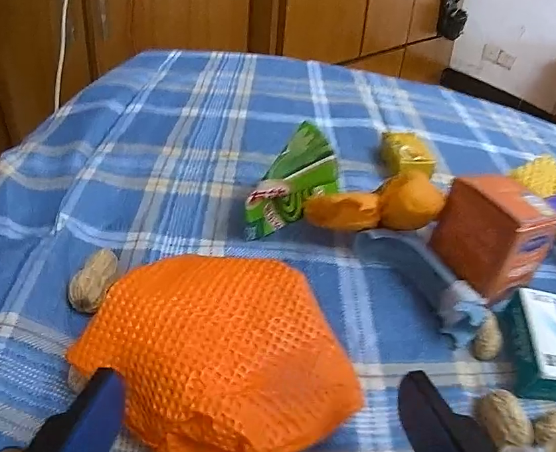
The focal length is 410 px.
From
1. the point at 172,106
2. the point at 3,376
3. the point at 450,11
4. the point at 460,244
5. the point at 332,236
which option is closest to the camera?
the point at 3,376

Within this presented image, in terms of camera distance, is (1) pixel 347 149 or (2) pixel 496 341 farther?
(1) pixel 347 149

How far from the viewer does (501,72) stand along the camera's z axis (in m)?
1.882

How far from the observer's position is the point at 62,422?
0.245 feet

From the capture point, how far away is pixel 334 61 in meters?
1.068

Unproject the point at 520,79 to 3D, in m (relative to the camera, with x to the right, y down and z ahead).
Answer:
(1.303, -0.817, 1.829)

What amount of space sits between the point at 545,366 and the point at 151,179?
0.226 m

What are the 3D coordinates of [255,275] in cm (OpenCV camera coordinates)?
(-0.8, 1.7, 13.9)

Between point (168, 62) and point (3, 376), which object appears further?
point (168, 62)

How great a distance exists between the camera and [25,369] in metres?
0.128

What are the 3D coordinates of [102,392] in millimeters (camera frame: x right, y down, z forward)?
(-44, 41, 89)

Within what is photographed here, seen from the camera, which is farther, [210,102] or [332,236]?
[210,102]

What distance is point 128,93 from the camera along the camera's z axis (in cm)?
32.7

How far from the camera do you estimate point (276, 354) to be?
12.3 cm

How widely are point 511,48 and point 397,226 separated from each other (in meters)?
2.208

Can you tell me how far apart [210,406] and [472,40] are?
2.354m

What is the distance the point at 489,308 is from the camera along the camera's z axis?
178 mm

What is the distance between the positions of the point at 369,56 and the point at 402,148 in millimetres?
1111

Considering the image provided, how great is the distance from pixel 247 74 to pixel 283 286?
0.982ft

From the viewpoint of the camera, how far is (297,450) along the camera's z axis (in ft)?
0.369

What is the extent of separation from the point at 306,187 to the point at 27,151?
20.4 cm

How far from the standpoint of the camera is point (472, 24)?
1.846 m

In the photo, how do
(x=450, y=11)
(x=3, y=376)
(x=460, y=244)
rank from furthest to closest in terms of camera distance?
1. (x=450, y=11)
2. (x=460, y=244)
3. (x=3, y=376)
